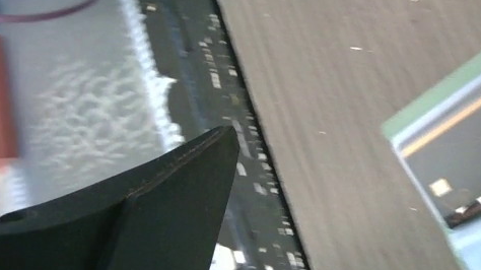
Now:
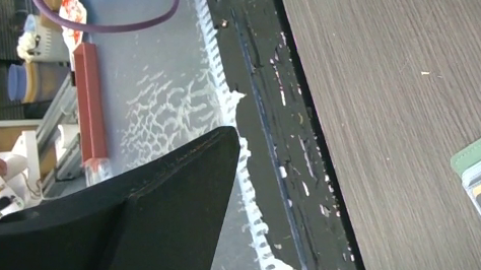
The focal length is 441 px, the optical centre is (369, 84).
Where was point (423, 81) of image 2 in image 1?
[354, 56]
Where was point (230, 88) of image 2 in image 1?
[160, 74]
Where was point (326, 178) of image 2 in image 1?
[260, 156]
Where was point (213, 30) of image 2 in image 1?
[139, 15]
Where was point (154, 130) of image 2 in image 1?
[73, 123]
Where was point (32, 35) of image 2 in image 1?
out of view
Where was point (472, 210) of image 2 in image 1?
[402, 172]
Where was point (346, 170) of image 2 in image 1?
[281, 146]
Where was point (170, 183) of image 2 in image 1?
on the gripper
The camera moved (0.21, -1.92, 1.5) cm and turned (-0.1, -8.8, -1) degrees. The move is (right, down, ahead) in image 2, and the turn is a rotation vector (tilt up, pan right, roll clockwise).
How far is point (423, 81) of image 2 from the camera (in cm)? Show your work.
Match in image 1: (354, 56)
Lens distortion: small
Corrected for the turn = (354, 56) rotated by (0.1, 8.8, 1) degrees = (422, 55)
Shift in y = 55 - 81 = -26 px
Pixels from centre = 55 - 84 = -29 px
Depth = (focal length · move down - pixels from centre · move ahead) / shift = (441 · (-1.92) - (-29) · 1.5) / (-26) = (-846.72 - (-43.5)) / (-26) = -803.22 / (-26) = 30.9 cm
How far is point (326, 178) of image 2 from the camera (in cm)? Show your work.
Match in image 1: (260, 156)
Lens distortion: small
Corrected for the turn = (260, 156) rotated by (0.1, 8.8, 1) degrees = (329, 152)
Shift in y = 152 - 178 = -26 px
Pixels from centre = 152 - 84 = 68 px
Depth = (focal length · move down - pixels from centre · move ahead) / shift = (441 · (-1.92) - 68 · 1.5) / (-26) = (-846.72 - 102) / (-26) = -948.72 / (-26) = 36.5 cm
